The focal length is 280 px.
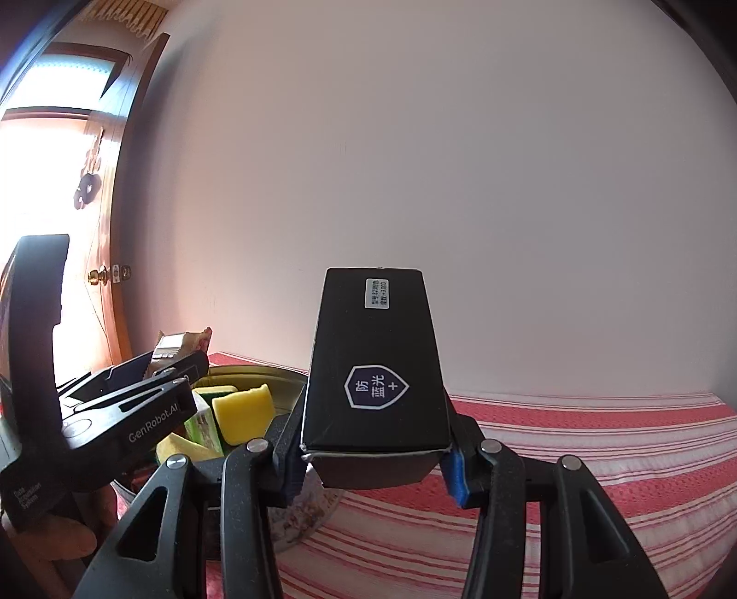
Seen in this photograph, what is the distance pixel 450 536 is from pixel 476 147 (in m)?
0.467

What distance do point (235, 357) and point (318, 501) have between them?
460 millimetres

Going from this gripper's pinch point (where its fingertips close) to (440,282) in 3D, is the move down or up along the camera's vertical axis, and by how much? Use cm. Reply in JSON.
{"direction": "up", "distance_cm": 8.5}

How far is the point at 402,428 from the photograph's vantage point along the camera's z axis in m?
0.084

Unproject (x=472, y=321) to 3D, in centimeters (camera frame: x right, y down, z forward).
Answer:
(15.1, 0.9, 40.5)

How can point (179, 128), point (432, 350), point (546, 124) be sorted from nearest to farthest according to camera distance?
point (432, 350) → point (546, 124) → point (179, 128)

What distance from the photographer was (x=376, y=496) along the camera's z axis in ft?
0.725

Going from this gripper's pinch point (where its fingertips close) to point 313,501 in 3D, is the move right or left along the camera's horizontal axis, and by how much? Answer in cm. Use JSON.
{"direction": "left", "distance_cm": 4.3}

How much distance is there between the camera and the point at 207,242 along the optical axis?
0.557 meters

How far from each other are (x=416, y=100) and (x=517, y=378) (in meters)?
0.469

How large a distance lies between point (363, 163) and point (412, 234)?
0.464ft

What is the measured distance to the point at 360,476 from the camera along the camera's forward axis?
0.094 metres

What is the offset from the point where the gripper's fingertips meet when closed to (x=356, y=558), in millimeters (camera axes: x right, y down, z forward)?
(-11, 140, 23)

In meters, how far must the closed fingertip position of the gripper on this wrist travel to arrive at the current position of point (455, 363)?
0.327

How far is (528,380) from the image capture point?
15.37 inches

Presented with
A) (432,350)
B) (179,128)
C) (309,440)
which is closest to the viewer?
(309,440)

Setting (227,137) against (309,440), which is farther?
(227,137)

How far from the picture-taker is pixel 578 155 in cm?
29.4

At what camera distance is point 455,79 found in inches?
12.89

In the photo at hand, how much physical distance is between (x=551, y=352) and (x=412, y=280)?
353 millimetres

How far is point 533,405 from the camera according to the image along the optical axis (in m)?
0.363

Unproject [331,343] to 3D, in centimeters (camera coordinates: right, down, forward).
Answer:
(-1.5, 1.0, 11.0)

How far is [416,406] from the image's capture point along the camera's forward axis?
9.0 centimetres

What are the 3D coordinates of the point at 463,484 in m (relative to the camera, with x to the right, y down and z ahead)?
(0.027, 0.048, 0.069)

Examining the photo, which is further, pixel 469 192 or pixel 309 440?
pixel 469 192

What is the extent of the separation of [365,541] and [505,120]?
53.4 cm
